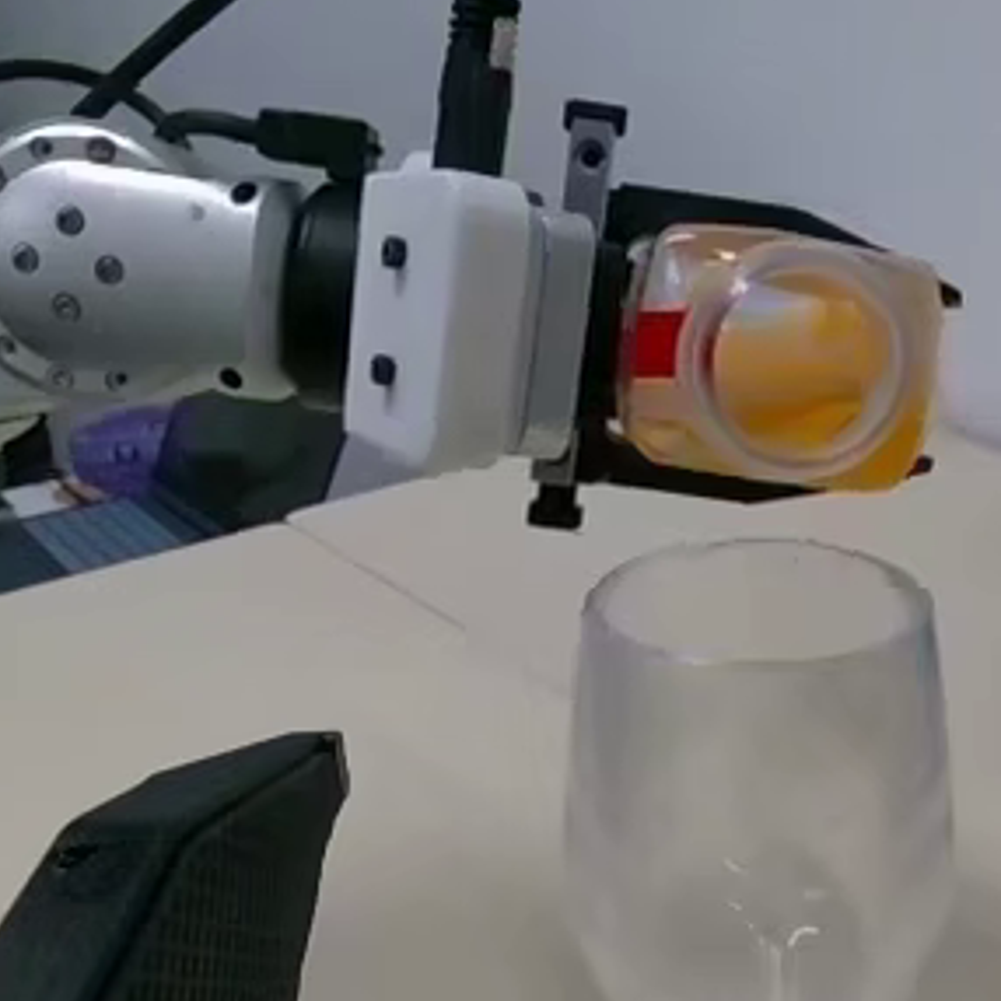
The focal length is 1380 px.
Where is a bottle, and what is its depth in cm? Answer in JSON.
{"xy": [775, 362], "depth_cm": 24.7}
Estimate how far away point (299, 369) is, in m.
0.28
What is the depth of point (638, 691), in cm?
20.7
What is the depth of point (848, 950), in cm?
21.7
